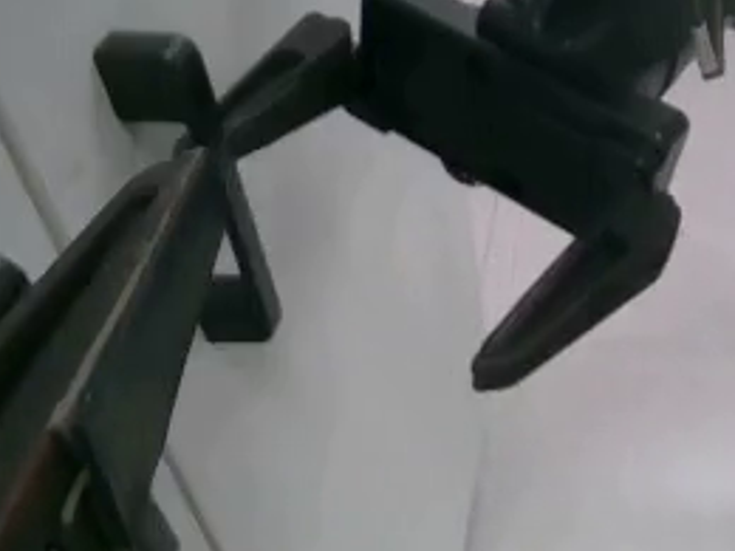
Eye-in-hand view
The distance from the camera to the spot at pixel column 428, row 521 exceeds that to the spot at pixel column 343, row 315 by 20.9 cm.
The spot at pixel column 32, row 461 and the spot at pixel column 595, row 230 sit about 18.8 cm from each other.
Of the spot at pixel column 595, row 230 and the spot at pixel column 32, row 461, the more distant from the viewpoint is the spot at pixel column 595, row 230.
